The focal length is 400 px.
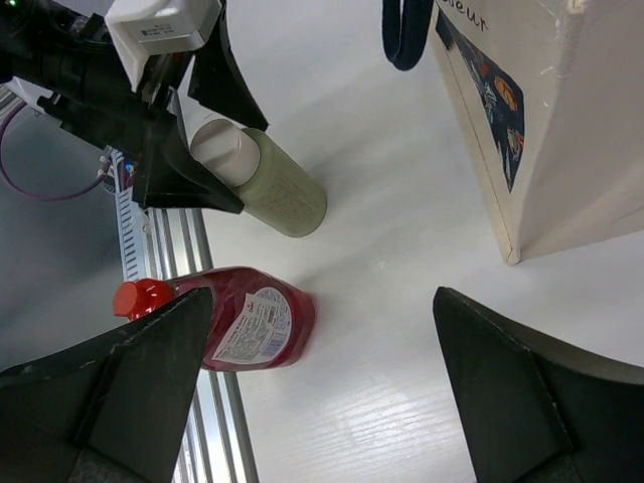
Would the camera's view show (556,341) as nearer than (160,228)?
Yes

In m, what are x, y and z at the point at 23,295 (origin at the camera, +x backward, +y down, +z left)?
(-0.617, 0.078, 0.479)

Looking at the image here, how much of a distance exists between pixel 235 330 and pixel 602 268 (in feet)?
0.986

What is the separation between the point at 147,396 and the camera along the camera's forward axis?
0.097 m

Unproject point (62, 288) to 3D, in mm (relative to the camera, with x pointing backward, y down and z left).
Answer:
(-583, 63, 393)

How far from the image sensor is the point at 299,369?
1.314 ft

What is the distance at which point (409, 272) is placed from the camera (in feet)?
1.256

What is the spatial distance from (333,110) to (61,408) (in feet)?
1.475

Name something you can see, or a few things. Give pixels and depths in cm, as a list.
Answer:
- navy handle (408,35): 21.2 cm

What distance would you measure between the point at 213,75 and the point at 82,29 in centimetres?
9.9

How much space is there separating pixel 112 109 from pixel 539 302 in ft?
1.192

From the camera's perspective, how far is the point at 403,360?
0.363 metres

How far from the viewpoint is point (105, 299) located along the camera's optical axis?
54.0 centimetres

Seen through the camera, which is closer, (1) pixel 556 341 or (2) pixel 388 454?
(1) pixel 556 341

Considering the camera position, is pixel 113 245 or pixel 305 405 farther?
pixel 113 245

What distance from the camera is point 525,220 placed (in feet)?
0.922

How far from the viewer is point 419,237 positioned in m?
0.388

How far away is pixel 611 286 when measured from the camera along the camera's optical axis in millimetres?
314
